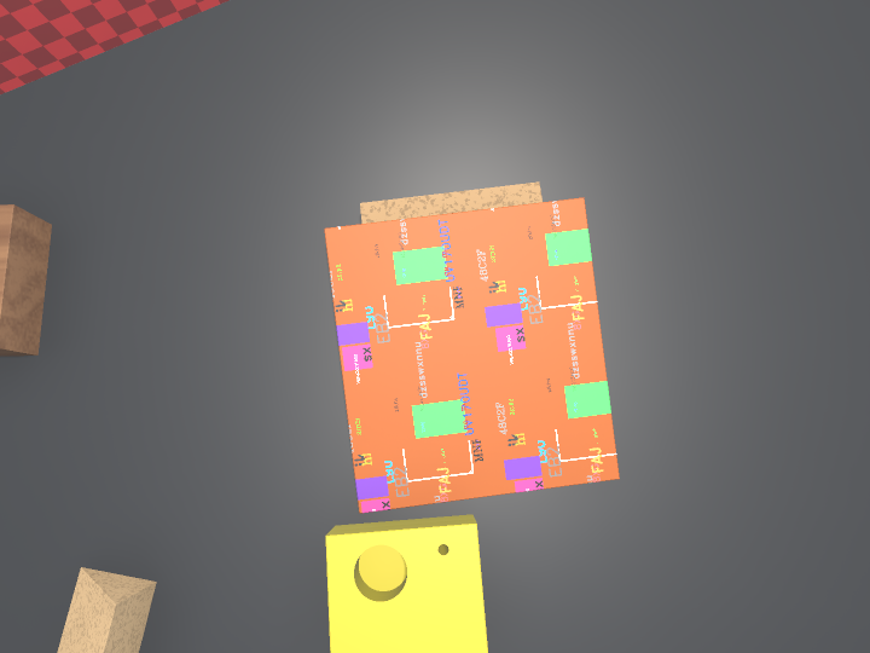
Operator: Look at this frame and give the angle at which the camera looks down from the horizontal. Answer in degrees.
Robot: 80°
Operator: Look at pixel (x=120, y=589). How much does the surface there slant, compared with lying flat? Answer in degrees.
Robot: 90°
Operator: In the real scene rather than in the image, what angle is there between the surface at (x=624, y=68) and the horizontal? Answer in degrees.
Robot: 0°
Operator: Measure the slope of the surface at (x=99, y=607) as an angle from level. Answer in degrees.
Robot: 42°
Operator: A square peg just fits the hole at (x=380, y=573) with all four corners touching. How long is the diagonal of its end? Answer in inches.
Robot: 1.1 inches
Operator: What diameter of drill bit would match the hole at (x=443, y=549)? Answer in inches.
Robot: 0.2 inches
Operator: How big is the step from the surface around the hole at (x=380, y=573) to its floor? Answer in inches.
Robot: 0.7 inches
